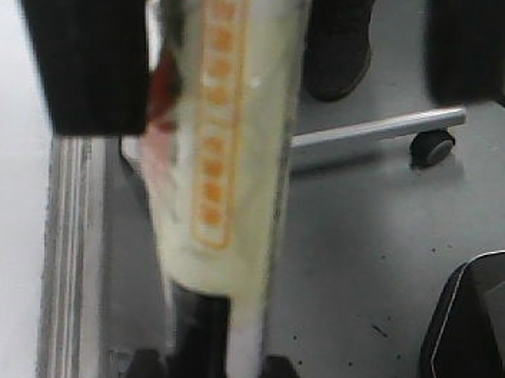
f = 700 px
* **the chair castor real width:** 0.067 m
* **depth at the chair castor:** 1.070 m
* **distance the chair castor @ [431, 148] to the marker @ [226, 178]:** 1.043 m
